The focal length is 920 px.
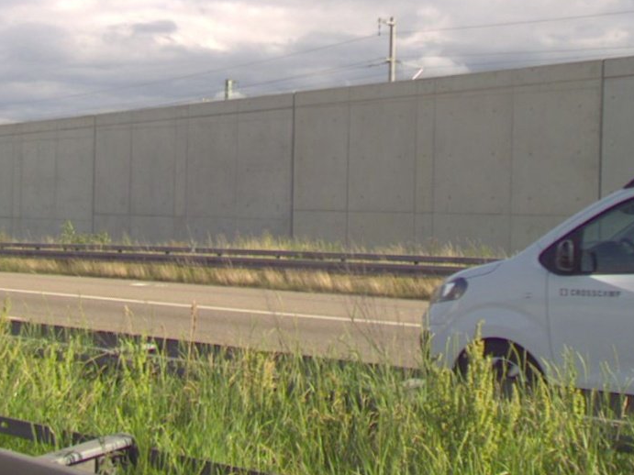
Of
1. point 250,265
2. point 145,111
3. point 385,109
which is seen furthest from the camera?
point 145,111

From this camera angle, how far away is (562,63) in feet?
82.6

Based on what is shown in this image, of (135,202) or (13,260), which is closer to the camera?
(13,260)

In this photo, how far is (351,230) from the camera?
1146 inches

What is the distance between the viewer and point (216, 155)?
3237 centimetres

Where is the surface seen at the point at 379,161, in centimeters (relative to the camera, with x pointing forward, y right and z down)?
(2854, 187, -227)

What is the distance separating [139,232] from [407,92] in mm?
12353

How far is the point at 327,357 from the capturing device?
35.5 feet

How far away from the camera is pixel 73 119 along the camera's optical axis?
3682cm

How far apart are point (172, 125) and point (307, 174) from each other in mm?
6503

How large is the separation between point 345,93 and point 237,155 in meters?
4.79

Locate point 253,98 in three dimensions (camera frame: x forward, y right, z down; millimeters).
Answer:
(31194, -2221, -4622)

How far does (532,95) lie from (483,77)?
158 cm

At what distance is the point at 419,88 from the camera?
27674mm

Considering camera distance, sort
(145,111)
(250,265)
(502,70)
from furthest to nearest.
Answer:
(145,111)
(502,70)
(250,265)

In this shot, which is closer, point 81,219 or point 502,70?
point 502,70

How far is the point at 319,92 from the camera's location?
29739 mm

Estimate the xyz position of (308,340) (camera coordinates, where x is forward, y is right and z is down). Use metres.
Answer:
(12.42, -0.13, 1.35)

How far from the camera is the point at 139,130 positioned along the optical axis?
34577 mm

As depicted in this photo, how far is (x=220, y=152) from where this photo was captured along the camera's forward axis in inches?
1268

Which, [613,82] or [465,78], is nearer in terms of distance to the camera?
[613,82]

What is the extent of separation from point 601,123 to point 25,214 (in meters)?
24.6

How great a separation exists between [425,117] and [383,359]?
17.6m
